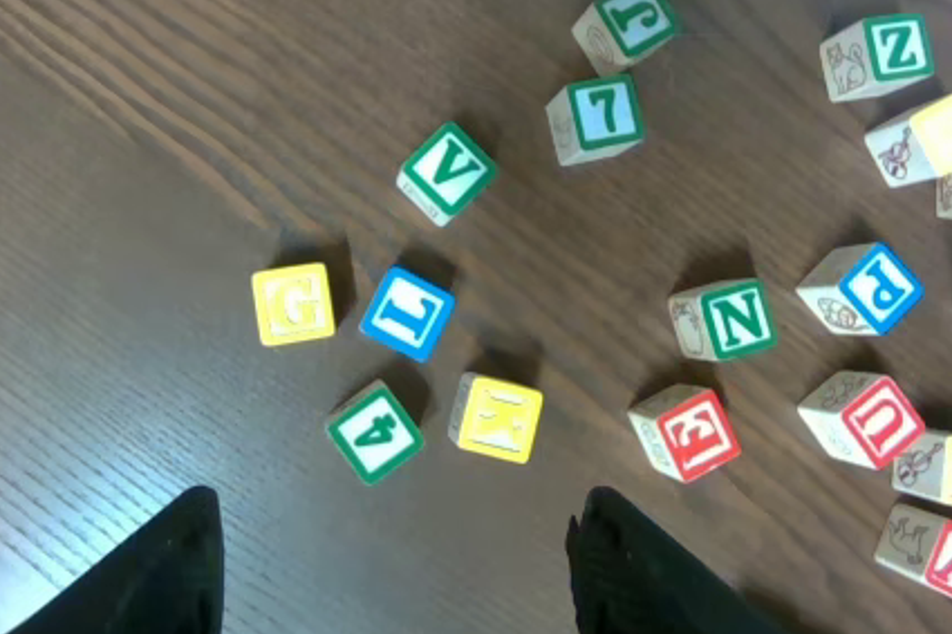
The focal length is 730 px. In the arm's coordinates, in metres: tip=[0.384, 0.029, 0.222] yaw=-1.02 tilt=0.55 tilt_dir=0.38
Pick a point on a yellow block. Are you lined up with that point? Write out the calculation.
Yellow block: pixel (290, 287)
Where the gripper would land: (337, 394)
Offset right in the picture ≈ -0.021 m
Offset up in the picture ≈ 0.044 m
Picture right, in the arm's axes = (cos(yaw), sin(yaw)) = (cos(-1.02), sin(-1.02)) = (0.523, -0.852)
Picture up, in the arm's axes = (-sin(yaw), cos(yaw)) = (0.852, 0.523)
Move = offset right × picture right + offset up × picture up = -0.021 × (0.523, -0.852) + 0.044 × (0.852, 0.523) = (0.027, 0.041) m
Target = tip + move = (0.384, 0.029) + (0.027, 0.041) = (0.411, 0.070) m
Distance to move = √(0.027² + 0.041²) = 0.049 m
Lined up (within 0.02 m)? 0.049 ≥ 0.02, so no
